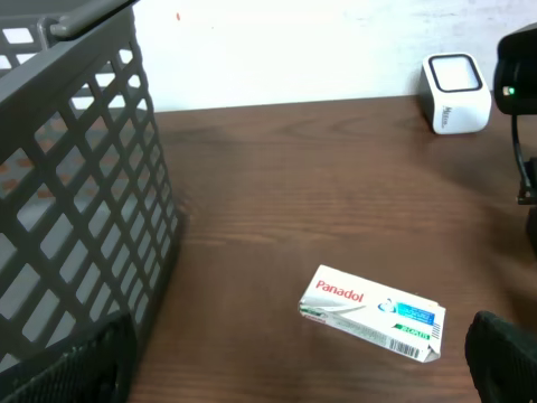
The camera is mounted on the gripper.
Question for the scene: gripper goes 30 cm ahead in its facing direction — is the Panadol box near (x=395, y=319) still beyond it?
No.

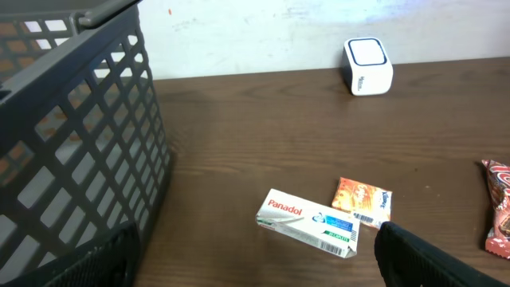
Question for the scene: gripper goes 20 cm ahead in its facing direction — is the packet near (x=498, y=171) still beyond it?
Yes.

